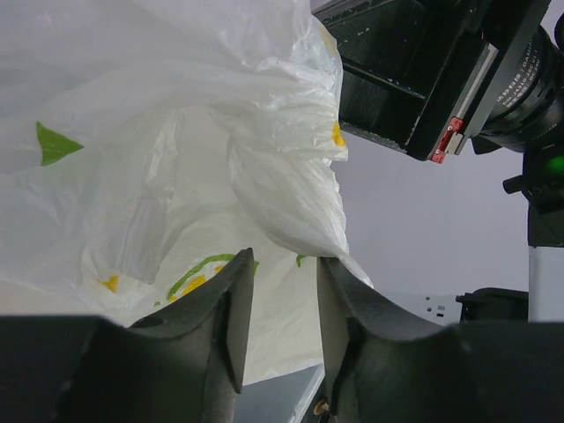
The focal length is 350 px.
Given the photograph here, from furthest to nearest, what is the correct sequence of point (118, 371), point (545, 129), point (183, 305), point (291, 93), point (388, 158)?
point (388, 158) → point (545, 129) → point (291, 93) → point (183, 305) → point (118, 371)

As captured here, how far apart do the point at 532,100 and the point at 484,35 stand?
5.5 cm

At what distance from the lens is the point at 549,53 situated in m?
0.16

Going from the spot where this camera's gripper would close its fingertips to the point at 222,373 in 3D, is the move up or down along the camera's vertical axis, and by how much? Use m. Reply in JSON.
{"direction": "down", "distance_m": 0.024}

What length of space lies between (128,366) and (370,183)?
0.76 m

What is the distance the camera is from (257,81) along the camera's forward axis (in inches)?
4.36

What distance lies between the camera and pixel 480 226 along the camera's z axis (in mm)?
670

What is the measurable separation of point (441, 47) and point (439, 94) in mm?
18

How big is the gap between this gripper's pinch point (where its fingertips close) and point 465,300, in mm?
360

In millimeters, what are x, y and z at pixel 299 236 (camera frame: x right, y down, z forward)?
(4, 9, 128)

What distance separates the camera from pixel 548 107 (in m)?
0.18

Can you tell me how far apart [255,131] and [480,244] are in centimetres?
69.5

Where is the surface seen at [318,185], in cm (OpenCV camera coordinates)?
(1.2, -1.0, 12.8)

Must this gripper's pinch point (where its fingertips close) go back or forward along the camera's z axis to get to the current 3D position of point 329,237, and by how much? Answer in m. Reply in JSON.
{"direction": "back", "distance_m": 0.019}

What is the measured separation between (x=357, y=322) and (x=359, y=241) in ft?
2.58

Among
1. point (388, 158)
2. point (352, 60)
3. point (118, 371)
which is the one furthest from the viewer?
point (388, 158)

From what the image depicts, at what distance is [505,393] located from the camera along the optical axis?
30mm

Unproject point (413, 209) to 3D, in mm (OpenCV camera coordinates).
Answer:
(271, -8, 736)

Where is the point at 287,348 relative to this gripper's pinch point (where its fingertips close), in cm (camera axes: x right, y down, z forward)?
(0.2, 5.0, 2.4)

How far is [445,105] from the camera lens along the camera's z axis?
13.7 cm

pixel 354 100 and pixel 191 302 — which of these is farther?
pixel 354 100

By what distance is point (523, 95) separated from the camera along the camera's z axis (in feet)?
0.54

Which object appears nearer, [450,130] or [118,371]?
[118,371]

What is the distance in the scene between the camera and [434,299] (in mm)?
442

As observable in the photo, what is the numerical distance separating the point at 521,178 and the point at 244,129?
192 millimetres

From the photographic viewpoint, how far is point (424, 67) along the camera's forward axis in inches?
5.50

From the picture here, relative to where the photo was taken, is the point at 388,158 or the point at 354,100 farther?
the point at 388,158
